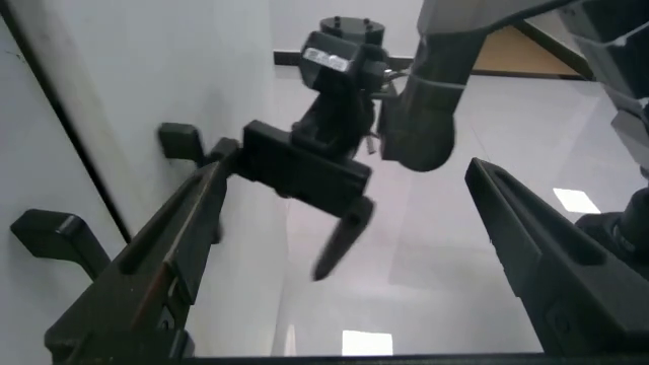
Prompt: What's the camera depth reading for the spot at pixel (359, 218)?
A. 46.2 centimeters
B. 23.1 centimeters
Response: B

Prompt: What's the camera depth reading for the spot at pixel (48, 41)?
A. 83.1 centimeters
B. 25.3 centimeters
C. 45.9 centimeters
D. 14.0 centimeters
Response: D

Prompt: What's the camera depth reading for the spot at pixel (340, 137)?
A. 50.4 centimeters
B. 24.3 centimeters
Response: B

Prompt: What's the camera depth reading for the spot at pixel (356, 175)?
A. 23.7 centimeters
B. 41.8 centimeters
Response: A

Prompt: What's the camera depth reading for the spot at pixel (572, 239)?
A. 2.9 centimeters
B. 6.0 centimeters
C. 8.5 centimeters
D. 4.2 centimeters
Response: C

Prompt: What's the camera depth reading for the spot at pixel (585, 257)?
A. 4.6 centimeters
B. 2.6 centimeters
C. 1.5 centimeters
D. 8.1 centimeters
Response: D

